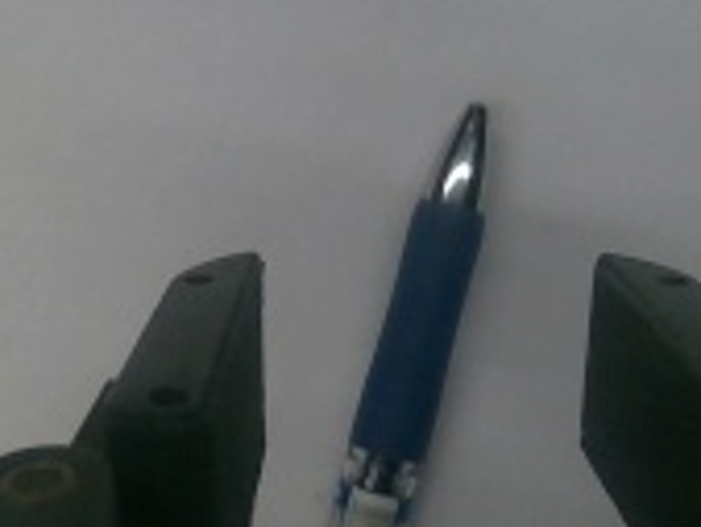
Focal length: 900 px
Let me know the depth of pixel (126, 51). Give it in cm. approximately 14.5 cm
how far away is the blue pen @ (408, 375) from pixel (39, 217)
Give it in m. approximately 0.065 m
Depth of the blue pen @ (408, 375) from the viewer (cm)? approximately 13.4 cm
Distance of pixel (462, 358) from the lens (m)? approximately 0.142 m
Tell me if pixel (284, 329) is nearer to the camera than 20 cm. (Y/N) Y
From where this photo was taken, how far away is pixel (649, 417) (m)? approximately 0.087 m
